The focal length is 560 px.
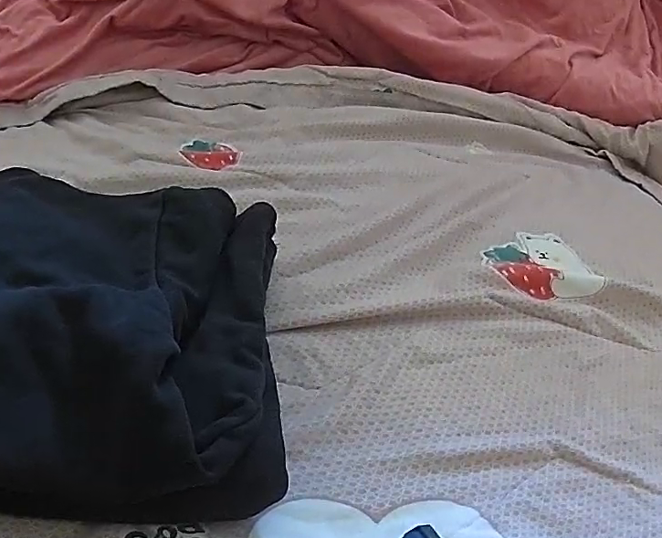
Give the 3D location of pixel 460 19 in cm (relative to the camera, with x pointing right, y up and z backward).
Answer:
(18.5, 32.3, -66.9)

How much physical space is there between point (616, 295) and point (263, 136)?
1.163 ft

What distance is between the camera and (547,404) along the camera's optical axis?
0.306 m

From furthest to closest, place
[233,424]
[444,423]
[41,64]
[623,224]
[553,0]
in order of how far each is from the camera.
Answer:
1. [553,0]
2. [41,64]
3. [623,224]
4. [444,423]
5. [233,424]

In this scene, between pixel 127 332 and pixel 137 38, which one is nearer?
pixel 127 332

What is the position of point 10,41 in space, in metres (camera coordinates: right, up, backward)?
(-0.366, 0.302, -0.573)

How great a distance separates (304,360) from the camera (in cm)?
31.6

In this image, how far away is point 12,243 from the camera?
0.935 ft

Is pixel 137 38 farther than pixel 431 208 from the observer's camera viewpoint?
Yes

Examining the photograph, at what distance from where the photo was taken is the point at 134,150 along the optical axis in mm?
500

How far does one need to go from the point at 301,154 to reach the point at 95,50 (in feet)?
1.021

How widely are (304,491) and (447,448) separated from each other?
0.260ft

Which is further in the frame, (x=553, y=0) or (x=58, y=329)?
(x=553, y=0)

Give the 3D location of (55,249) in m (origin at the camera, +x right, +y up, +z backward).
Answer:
(-0.153, 0.015, -0.288)

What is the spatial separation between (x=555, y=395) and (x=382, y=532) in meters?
0.145

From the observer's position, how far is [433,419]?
288mm

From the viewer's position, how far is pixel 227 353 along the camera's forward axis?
25.5cm

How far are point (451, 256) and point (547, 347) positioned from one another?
102 mm

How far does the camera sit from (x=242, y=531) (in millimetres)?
221

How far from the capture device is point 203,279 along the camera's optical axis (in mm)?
292

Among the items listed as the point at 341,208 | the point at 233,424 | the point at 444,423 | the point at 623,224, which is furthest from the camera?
the point at 623,224

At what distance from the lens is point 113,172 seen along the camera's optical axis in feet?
1.548

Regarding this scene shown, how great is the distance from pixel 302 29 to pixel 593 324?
501 mm
